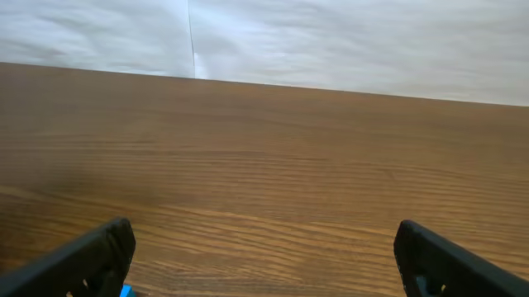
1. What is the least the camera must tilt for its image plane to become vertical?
35°
